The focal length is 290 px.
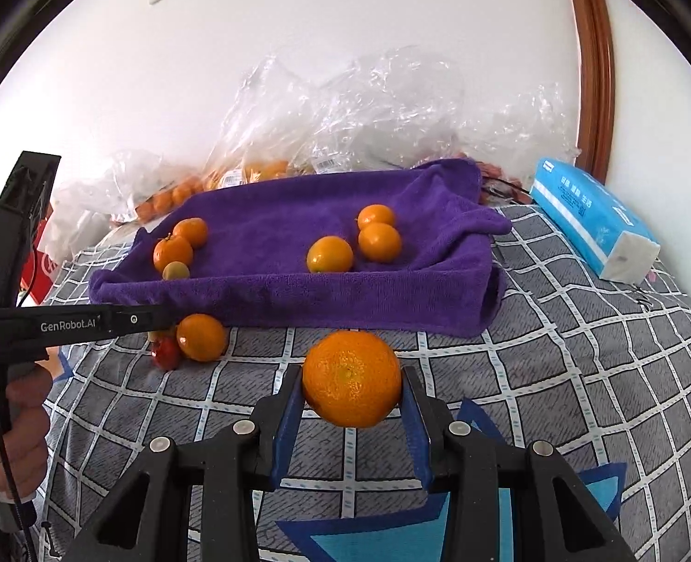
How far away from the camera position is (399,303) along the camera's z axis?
0.539 feet

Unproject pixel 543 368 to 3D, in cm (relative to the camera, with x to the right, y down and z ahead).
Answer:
(11.0, 4.7, 12.6)

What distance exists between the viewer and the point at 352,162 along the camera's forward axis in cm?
34.8

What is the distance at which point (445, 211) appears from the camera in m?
0.238

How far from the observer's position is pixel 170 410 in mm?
138

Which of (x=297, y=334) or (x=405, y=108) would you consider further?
(x=405, y=108)

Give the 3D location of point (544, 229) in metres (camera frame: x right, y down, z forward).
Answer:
(0.199, -0.055, 0.234)

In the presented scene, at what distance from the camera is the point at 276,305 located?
0.177 meters

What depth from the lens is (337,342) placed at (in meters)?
0.107

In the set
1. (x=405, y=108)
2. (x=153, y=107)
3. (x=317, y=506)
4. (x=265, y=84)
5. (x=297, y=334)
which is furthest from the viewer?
(x=153, y=107)

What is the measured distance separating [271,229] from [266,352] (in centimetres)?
15.8

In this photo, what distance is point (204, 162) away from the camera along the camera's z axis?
48.1 centimetres

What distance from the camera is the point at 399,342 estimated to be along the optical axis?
0.547ft

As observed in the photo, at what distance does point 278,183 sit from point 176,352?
0.797 ft

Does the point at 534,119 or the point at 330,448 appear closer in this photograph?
the point at 330,448

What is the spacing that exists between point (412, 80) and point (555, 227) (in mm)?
220

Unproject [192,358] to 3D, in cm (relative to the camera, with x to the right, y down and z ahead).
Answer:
(-10.0, 4.9, 16.3)

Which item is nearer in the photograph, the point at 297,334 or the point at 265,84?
the point at 297,334

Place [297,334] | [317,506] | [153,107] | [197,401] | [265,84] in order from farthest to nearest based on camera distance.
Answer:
[153,107] > [265,84] > [297,334] > [197,401] > [317,506]

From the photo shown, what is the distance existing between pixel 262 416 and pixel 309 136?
403mm

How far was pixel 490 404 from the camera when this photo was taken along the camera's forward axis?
12.3 cm

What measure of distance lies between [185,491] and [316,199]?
319 mm

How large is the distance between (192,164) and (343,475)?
588mm
